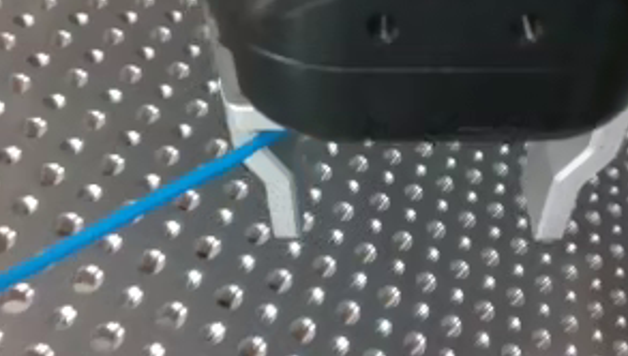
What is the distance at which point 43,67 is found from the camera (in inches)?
9.90

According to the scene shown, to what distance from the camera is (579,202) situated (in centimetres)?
33.1

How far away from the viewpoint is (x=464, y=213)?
29.3cm

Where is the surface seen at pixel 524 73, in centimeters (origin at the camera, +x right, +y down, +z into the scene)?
(2.7, -1.4, 8.3)

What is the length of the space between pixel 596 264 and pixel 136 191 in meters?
0.22

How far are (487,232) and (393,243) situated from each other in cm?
5.2

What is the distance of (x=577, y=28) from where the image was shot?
7.7 centimetres

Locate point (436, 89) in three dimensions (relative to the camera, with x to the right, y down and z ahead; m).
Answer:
(0.016, -0.012, 0.086)

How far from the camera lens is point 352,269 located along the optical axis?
25.1 centimetres

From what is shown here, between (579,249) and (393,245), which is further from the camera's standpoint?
(579,249)

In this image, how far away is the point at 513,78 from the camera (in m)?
0.08

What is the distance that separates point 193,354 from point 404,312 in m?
0.08

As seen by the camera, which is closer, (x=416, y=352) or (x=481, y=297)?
(x=416, y=352)

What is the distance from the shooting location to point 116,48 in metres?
0.27

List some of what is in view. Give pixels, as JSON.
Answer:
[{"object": "cable", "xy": [91, 232]}]

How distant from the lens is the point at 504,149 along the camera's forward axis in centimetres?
33.0

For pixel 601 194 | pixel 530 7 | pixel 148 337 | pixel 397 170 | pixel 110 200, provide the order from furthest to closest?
pixel 601 194
pixel 397 170
pixel 110 200
pixel 148 337
pixel 530 7

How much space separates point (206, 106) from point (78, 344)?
0.11 metres
